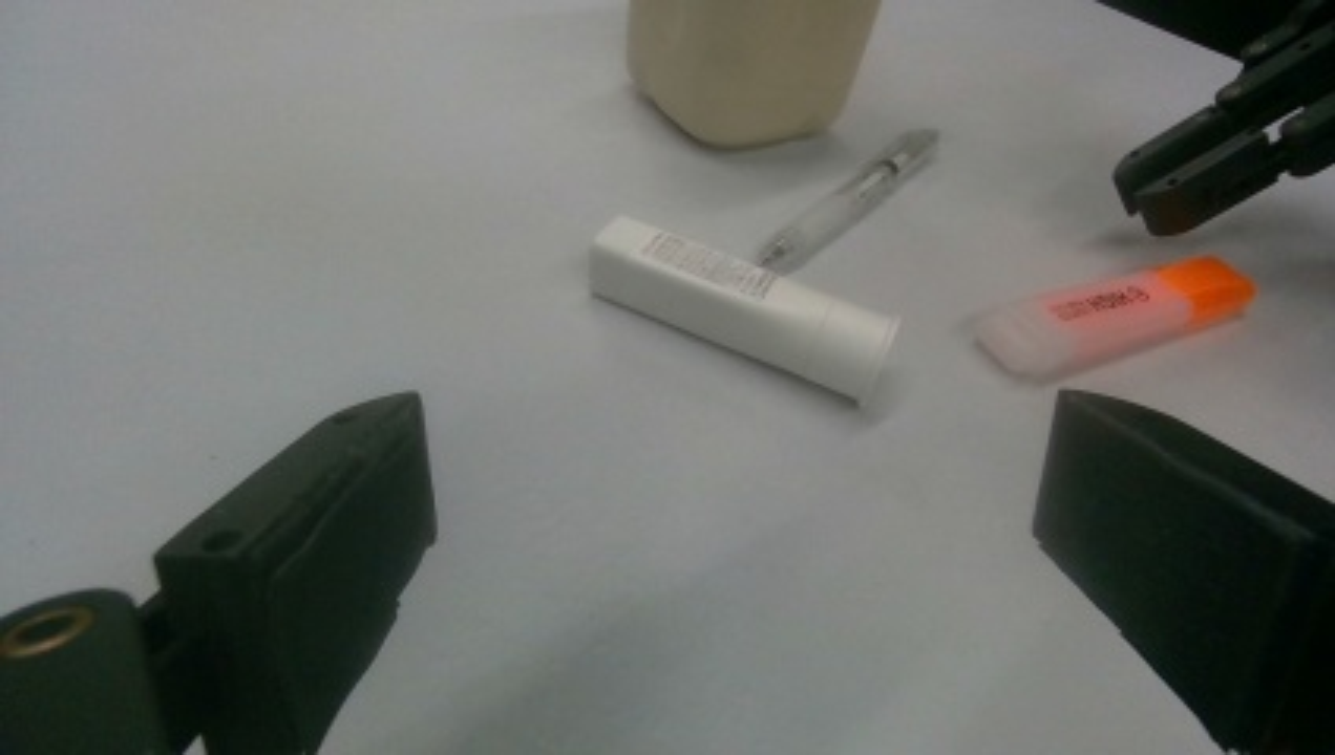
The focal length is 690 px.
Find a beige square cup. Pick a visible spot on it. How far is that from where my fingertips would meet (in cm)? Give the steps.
Where the fingertips would meet: at (726, 423), depth: about 11.4 cm
Beige square cup: at (750, 61), depth: about 25.0 cm
Ahead = object depth - fingertip depth = 25.0 - 11.4 = 13.6 cm
Right of the fingertips: about 2.1 cm
Down from the fingertips: about -12.4 cm
Straight-line distance = sqrt(ahead^2 + right^2 + down^2) = sqrt(13.6^2 + 2.1^2 + (-12.4)^2) = 18.5 cm
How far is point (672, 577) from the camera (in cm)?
15.0
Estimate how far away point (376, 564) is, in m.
0.079
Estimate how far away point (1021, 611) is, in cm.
15.7
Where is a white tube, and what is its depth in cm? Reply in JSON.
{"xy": [738, 303], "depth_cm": 18.7}
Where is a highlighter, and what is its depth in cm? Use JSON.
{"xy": [1119, 316], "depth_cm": 22.1}
